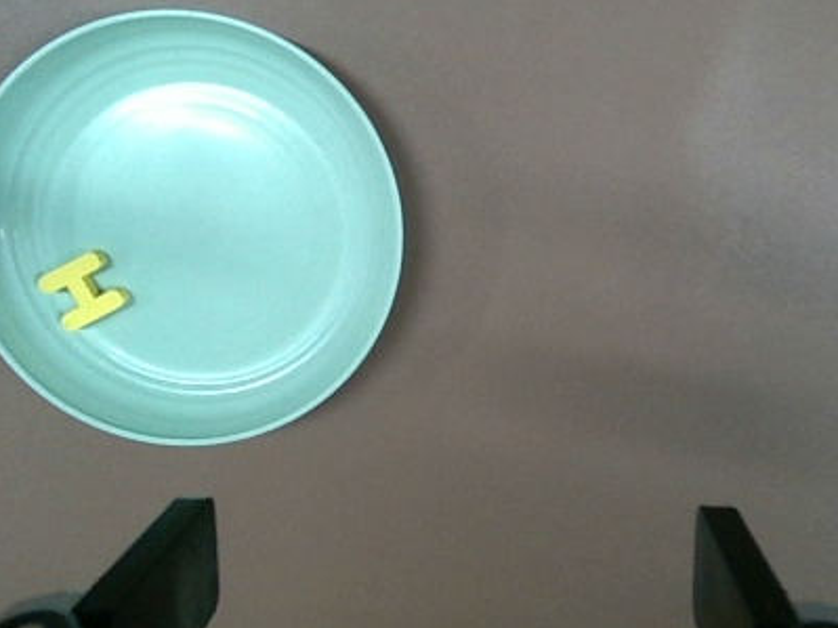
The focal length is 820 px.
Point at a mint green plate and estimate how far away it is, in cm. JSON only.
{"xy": [187, 145], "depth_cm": 38.3}
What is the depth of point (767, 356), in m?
0.427
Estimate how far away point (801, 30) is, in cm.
40.4
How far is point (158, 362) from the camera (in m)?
0.395
